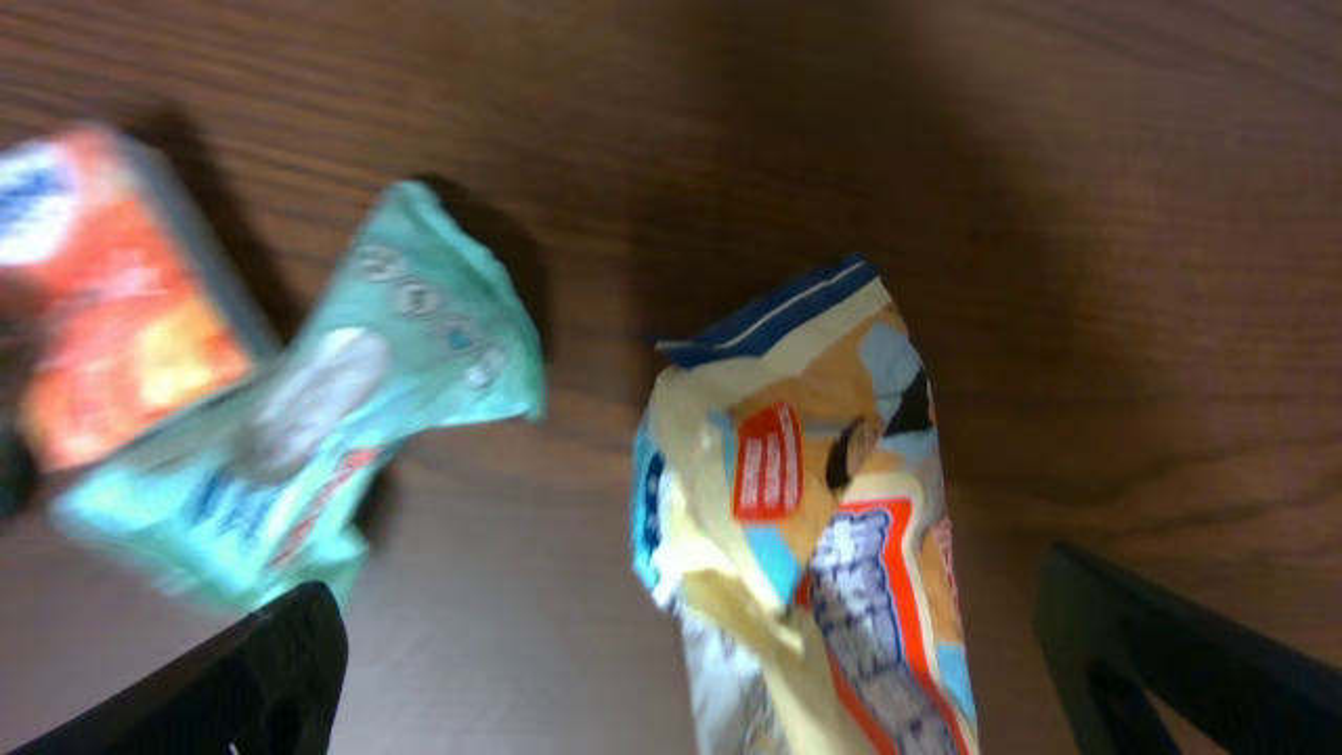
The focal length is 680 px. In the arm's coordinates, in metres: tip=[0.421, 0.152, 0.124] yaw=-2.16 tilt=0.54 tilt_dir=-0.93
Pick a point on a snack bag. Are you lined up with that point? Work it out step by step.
Snack bag: pixel (156, 332)
Spot straight below the gripper: (587, 511)
Error right in the image ≈ -0.113 m
Error up in the image ≈ 0.051 m
Image right, in the arm's axes = (cos(yaw), sin(yaw)) = (cos(-2.16), sin(-2.16)) = (-0.556, -0.831)
Image up, in the arm's axes = (-sin(yaw), cos(yaw)) = (0.831, -0.556)
Move = error right × image right + error up × image up = -0.113 × (-0.556, -0.831) + 0.051 × (0.831, -0.556) = (0.105, 0.066) m
Target = tip + move = (0.421, 0.152) + (0.105, 0.066) = (0.526, 0.218) m
Length of the move = √(0.105² + 0.066²) = 0.124 m
Lined up (within 0.02 m)? 0.124 ≥ 0.02, so no
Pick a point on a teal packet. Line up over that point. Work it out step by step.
Teal packet: pixel (221, 504)
Spot straight below the gripper: (587, 511)
Error right in the image ≈ -0.095 m
Error up in the image ≈ 0.007 m
Image right, in the arm's axes = (cos(yaw), sin(yaw)) = (cos(-2.16), sin(-2.16)) = (-0.556, -0.831)
Image up, in the arm's axes = (-sin(yaw), cos(yaw)) = (0.831, -0.556)
Move = error right × image right + error up × image up = -0.095 × (-0.556, -0.831) + 0.007 × (0.831, -0.556) = (0.059, 0.075) m
Target = tip + move = (0.421, 0.152) + (0.059, 0.075) = (0.480, 0.227) m
Length of the move = √(0.059² + 0.075²) = 0.095 m
Lined up before the move (within 0.02 m)? 0.095 ≥ 0.02, so no
